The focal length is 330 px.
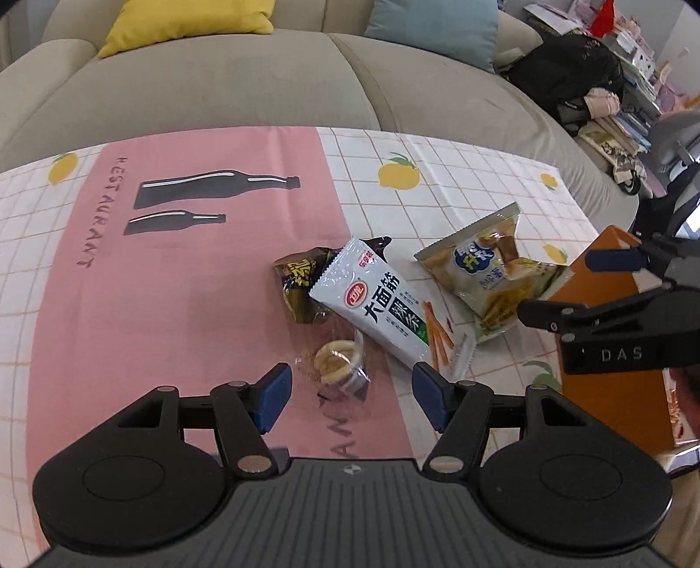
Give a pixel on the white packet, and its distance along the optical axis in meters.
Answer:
(372, 301), 0.226 meters

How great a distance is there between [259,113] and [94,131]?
0.850 ft

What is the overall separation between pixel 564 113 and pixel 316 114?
86.1 centimetres

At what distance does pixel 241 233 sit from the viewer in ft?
0.902

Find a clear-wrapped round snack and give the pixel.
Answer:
(339,360)

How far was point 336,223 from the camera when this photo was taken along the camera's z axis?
0.306 meters

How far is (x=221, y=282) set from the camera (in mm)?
244

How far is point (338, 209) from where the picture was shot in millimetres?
318

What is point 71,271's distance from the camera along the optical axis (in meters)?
0.211

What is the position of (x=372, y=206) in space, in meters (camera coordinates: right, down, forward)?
(0.022, -0.088, 0.331)

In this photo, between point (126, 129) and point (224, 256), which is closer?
point (224, 256)

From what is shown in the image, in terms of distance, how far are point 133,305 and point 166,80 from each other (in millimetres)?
444

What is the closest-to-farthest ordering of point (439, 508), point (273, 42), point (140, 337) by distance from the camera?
point (439, 508), point (140, 337), point (273, 42)

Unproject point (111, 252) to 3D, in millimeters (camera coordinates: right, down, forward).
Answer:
(-214, -35, 232)

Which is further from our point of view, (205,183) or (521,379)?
(205,183)

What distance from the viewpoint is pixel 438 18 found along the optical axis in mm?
713

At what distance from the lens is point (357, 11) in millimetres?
743

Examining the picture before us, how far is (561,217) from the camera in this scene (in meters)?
0.436

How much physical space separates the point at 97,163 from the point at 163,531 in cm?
42.4
